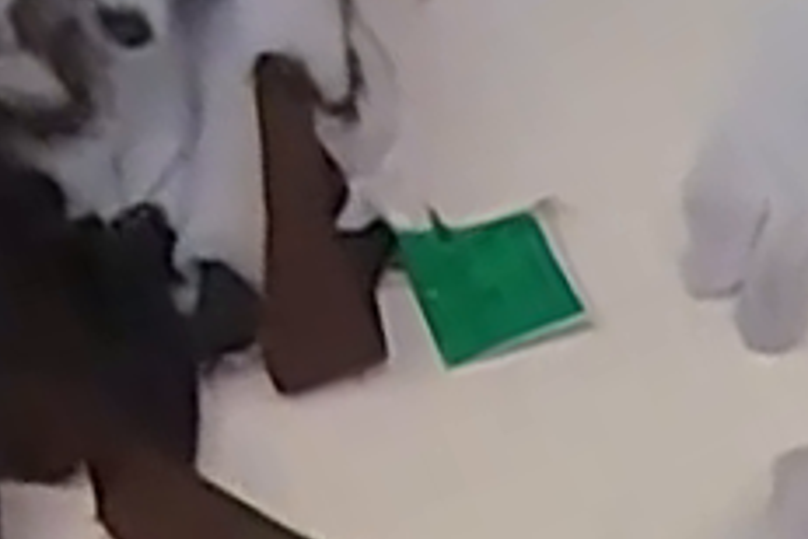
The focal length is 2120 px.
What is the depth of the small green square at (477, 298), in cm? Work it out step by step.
Edge pixels: (416, 304), (559, 255)
Actual size: about 4.6 cm
Apparent size = sqrt((559 - 416)^2 + (304 - 255)^2) = 151 px
Depth = focal length * actual size / apparent size = 2120 * 4.6 / 151 = 64.6 cm
